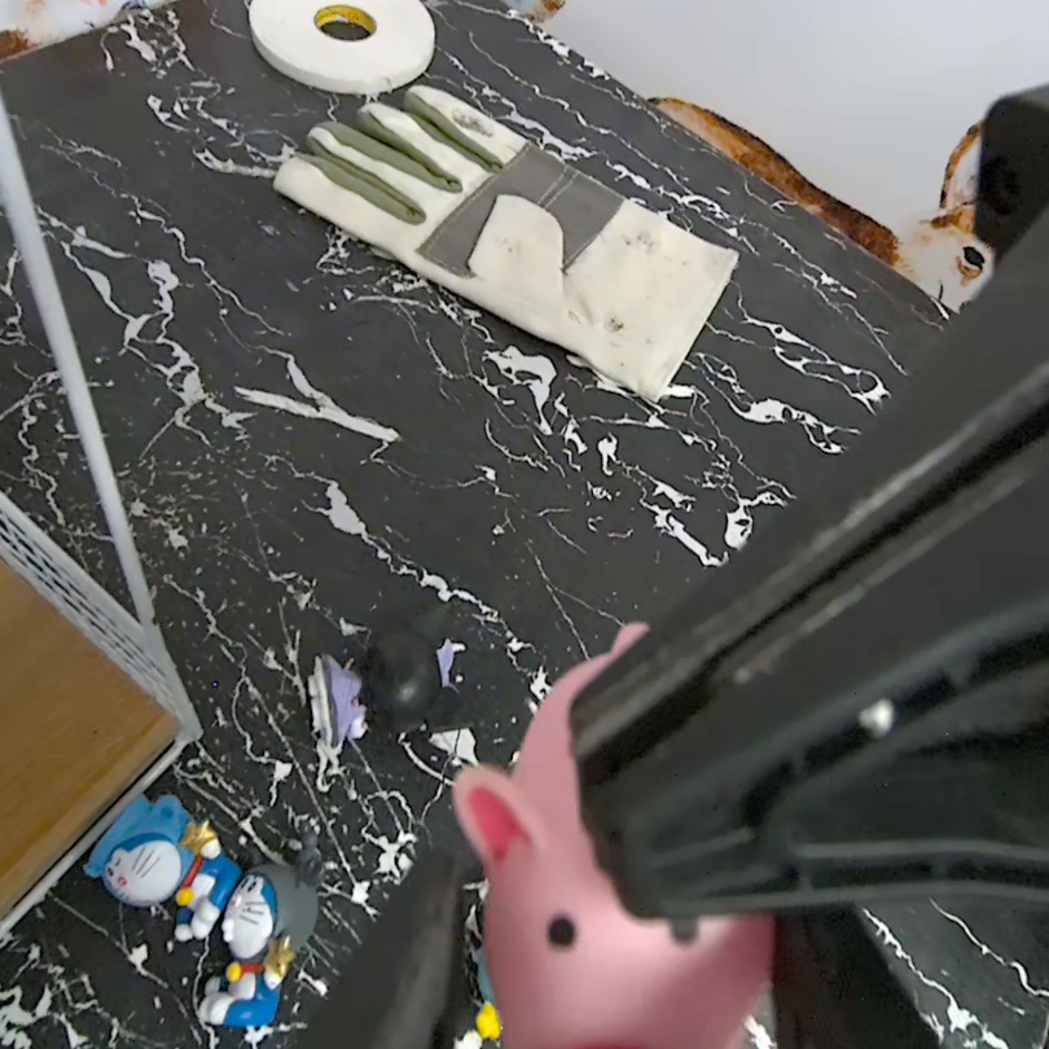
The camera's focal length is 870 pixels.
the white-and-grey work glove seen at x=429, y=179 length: 25.4 centimetres
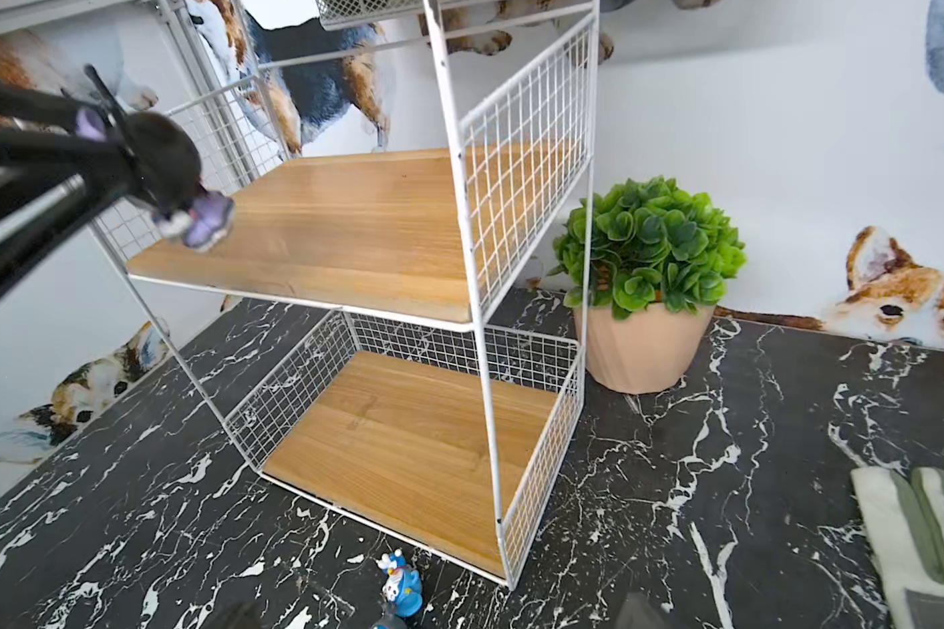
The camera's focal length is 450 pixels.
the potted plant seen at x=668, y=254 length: 18.2 centimetres
